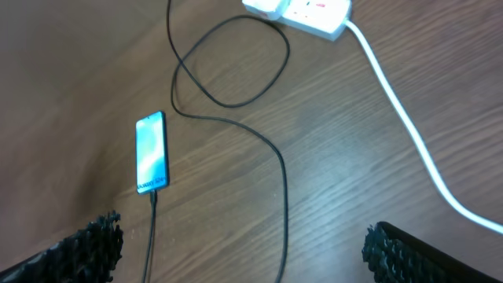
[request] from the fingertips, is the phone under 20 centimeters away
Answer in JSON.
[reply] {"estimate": false}
